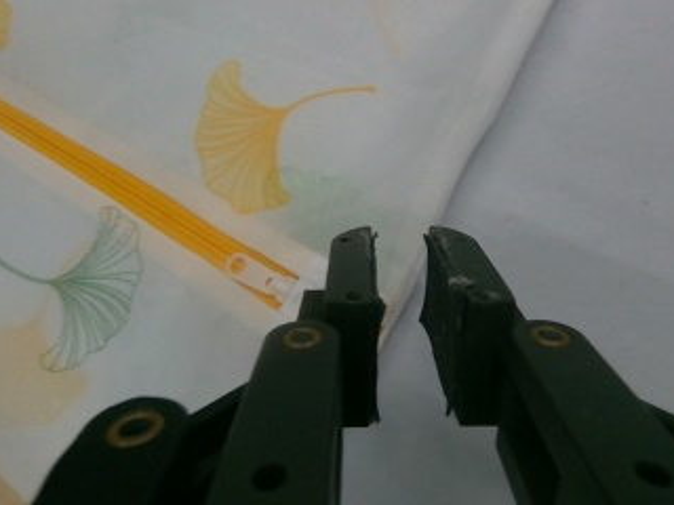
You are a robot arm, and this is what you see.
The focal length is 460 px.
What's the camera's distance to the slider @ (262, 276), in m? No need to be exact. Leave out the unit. 0.14
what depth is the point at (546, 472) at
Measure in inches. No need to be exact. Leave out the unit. 2
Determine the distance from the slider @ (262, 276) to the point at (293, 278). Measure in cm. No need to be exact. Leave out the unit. 1
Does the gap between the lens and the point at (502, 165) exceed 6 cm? yes
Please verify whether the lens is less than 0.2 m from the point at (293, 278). yes
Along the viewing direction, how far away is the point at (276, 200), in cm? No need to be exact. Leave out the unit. 15
